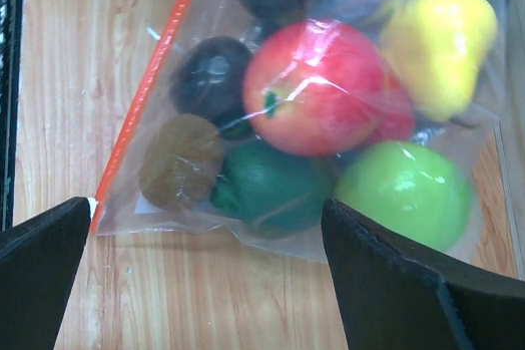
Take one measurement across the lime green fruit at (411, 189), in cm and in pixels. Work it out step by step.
Real size ≈ 7.2 cm
Edges: (358, 159), (467, 222)
Size in the image = √((467 − 358)² + (222 − 159)²) = 126 px
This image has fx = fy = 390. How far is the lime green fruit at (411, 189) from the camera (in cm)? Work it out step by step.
Depth = focal length × real size / size in the image = 390 × 7.2 / 126 = 22.3 cm
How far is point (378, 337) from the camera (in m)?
0.098
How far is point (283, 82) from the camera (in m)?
0.209
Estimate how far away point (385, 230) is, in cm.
11.1
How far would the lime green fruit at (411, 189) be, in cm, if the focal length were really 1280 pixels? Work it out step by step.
Depth = focal length × real size / size in the image = 1280 × 7.2 / 126 = 73.1 cm
